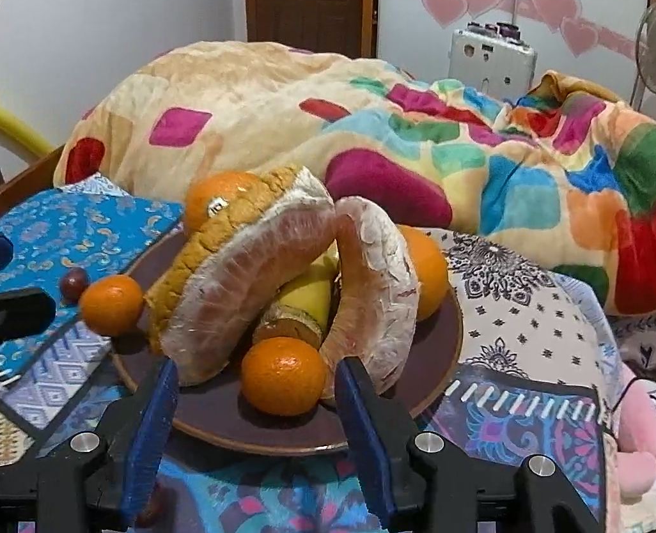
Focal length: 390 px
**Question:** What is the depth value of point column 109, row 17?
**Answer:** approx. 1269 mm

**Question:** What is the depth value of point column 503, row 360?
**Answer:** approx. 207 mm

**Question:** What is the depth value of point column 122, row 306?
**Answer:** approx. 164 mm

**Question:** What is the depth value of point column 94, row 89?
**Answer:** approx. 1331 mm

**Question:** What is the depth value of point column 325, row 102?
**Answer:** approx. 620 mm

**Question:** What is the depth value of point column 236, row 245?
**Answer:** approx. 152 mm

